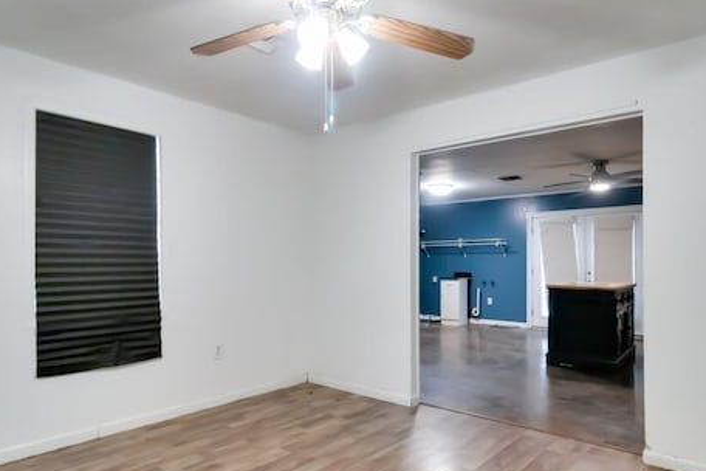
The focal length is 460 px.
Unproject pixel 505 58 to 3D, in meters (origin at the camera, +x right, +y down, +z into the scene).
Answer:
(0.92, -1.05, 2.80)

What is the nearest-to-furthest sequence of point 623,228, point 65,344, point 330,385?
point 65,344
point 330,385
point 623,228

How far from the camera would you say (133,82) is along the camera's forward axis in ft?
10.8

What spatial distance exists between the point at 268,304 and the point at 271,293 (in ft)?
0.33

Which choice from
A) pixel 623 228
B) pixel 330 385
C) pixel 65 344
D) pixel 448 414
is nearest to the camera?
pixel 65 344

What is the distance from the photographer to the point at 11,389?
8.73 ft

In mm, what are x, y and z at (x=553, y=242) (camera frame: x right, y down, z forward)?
(3483, 138, 7856)

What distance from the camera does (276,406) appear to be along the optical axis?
361 centimetres

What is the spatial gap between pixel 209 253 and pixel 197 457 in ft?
5.16

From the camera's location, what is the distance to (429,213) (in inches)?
372

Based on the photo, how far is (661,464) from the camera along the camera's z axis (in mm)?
2446

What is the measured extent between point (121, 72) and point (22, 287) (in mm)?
1487

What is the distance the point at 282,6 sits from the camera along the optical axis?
2254 millimetres

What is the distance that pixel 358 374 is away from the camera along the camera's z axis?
158 inches

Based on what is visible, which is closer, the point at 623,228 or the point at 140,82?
the point at 140,82

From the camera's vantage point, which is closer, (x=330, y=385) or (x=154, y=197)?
(x=154, y=197)

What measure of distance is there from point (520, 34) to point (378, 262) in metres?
2.06

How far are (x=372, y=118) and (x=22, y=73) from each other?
2437 millimetres

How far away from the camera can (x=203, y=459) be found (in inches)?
104

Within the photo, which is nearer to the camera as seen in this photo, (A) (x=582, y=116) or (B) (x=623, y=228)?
(A) (x=582, y=116)

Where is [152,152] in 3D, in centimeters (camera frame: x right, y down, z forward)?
(-145, -59, 341)

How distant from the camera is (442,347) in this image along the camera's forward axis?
6.18 metres

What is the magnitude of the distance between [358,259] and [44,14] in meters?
2.67
